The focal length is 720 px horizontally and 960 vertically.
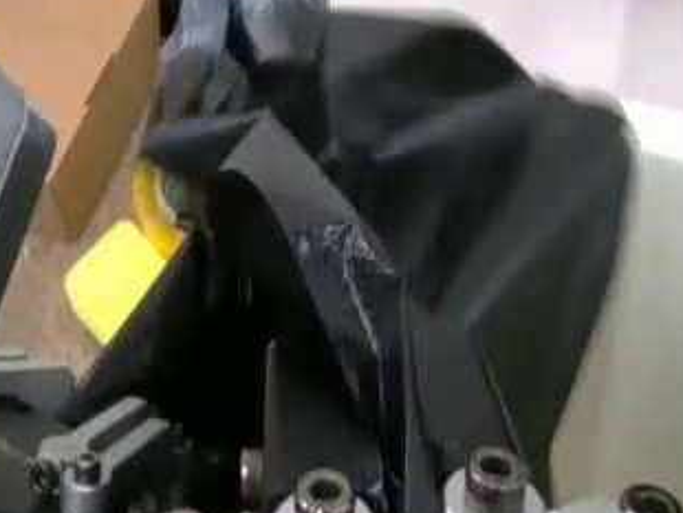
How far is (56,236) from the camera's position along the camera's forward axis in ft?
1.950

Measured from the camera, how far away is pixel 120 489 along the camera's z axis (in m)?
0.138

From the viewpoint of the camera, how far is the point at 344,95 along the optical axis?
7.11 inches

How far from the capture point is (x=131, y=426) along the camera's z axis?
0.502ft

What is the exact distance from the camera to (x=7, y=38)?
646 mm

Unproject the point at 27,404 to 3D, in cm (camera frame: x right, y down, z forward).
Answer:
(-7.5, 2.6, 16.4)

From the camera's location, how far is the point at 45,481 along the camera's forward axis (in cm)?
13.7

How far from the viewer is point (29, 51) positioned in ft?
2.083

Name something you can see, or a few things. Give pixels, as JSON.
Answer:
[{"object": "bag", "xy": [419, 208]}]

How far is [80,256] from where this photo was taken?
1.931ft

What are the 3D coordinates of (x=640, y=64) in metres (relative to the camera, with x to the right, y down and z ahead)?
(0.200, -0.097, 0.509)
